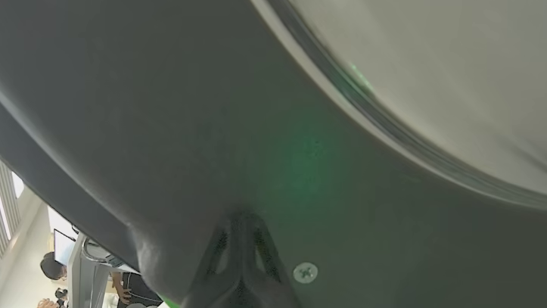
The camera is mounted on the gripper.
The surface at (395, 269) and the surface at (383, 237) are 1.5 centimetres apart.
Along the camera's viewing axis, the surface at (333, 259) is 11.0 centimetres out.
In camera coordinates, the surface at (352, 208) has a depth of 10.4 centimetres.
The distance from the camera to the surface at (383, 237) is 11.0 centimetres.
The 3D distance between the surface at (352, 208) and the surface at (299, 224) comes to 1.5 centimetres.
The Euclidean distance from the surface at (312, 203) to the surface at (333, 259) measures 2.1 centimetres.
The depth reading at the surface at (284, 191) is 9.9 centimetres.
